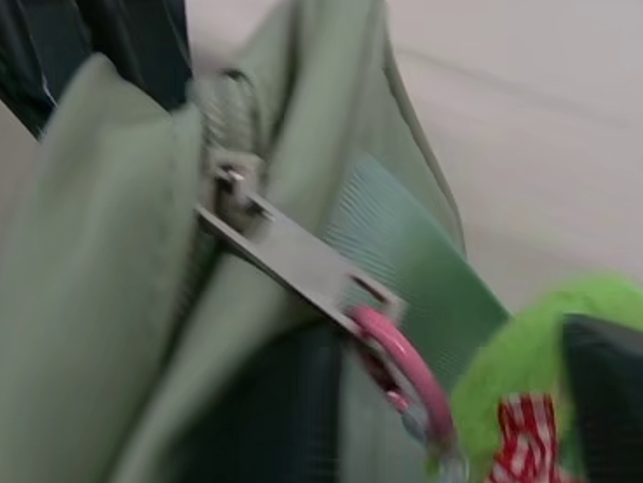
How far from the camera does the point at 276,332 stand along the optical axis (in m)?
0.09

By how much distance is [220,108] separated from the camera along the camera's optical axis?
0.11m

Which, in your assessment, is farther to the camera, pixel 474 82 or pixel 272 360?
pixel 474 82

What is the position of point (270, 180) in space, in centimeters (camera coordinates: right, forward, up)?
(-0.7, 10.7, 0.9)

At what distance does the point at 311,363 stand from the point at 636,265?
26.1cm

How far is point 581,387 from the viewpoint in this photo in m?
0.08

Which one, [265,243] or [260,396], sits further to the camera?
[265,243]

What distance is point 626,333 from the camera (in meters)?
0.09

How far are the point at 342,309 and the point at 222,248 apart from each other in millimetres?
18

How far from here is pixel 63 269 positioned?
0.275ft

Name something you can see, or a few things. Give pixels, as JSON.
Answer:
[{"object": "green plush keychain", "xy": [500, 379]}]

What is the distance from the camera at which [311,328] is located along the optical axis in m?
0.09

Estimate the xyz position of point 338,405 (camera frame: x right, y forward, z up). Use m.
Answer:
(0.002, 0.074, -0.018)

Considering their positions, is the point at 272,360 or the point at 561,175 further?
the point at 561,175

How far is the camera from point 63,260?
8.4 cm

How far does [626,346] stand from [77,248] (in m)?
0.07

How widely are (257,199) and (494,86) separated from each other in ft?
0.99

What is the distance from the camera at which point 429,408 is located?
107mm
